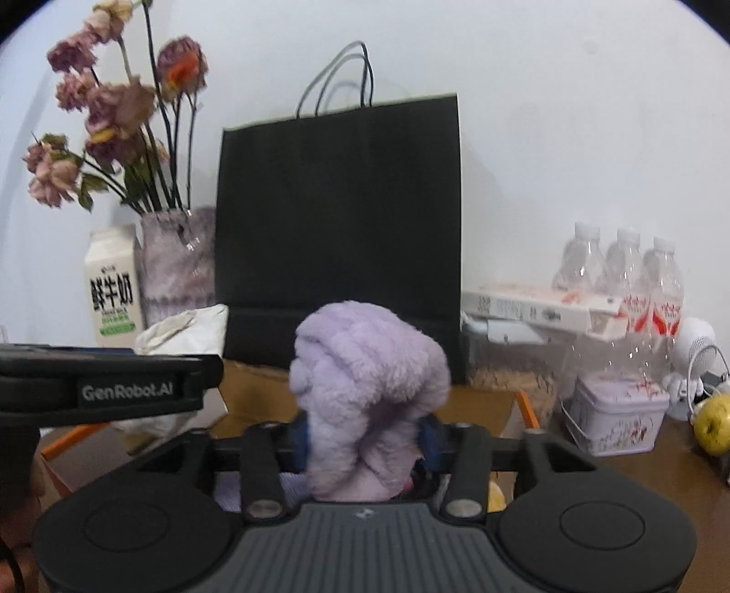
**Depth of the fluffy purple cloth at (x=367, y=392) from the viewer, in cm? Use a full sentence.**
The depth of the fluffy purple cloth at (x=367, y=392) is 9.9 cm.

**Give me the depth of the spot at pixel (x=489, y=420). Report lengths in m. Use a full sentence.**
The spot at pixel (x=489, y=420) has a depth from the camera of 0.282 m.

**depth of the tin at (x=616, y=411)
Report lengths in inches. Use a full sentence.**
From the lens, the tin at (x=616, y=411) is about 9.8 in away.

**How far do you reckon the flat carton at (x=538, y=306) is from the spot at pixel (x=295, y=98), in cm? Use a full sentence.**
The distance separating the flat carton at (x=538, y=306) and the spot at pixel (x=295, y=98) is roughly 38.7 cm.

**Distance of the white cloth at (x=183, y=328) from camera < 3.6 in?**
No

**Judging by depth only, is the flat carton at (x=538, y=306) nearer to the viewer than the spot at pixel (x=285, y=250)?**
Yes

